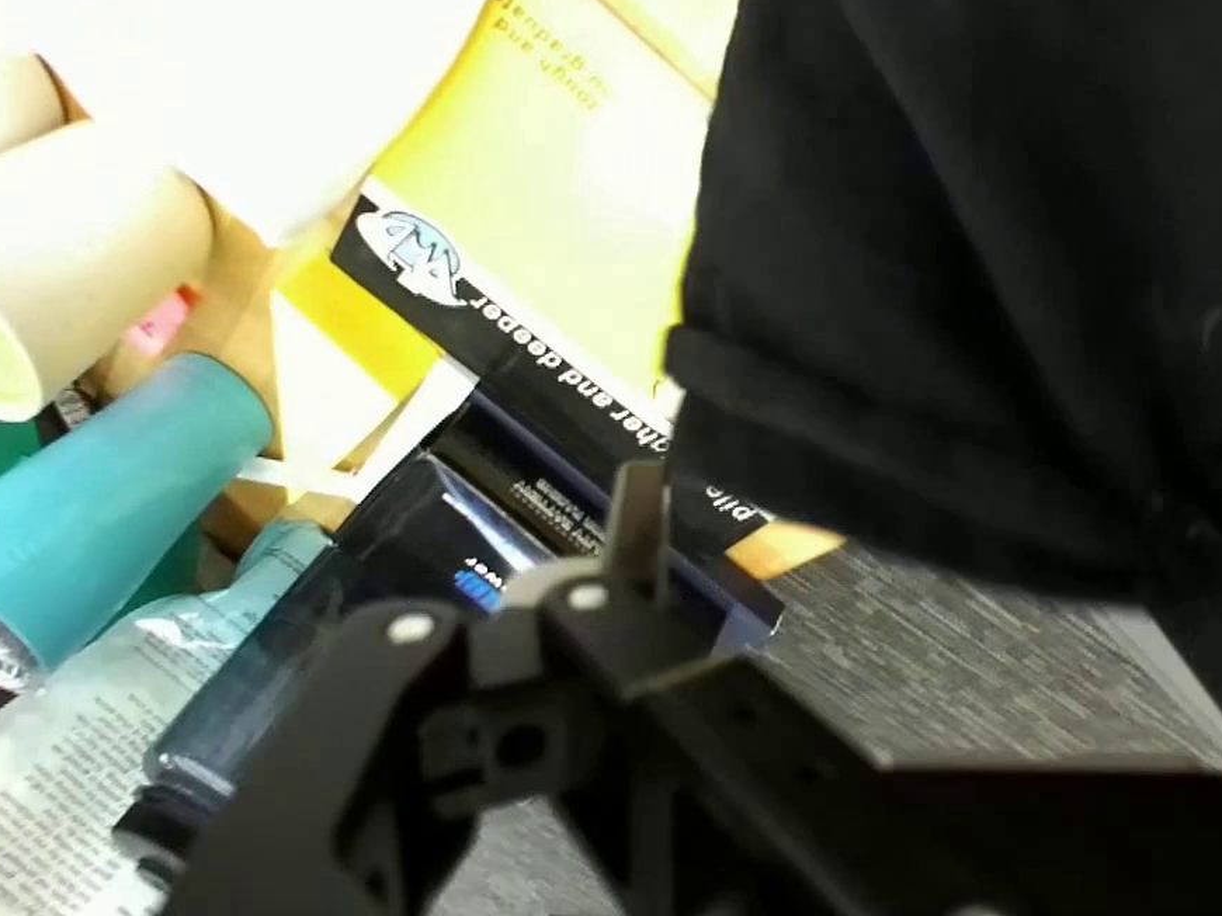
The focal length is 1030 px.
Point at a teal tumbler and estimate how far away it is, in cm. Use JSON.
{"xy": [93, 509], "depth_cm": 50.3}
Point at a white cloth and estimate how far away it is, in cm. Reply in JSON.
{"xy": [235, 33], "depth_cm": 35.7}
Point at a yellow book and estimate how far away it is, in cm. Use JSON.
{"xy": [572, 144], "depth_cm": 38.1}
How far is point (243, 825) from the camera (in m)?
0.084
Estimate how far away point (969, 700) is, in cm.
219.4
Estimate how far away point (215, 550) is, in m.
0.670
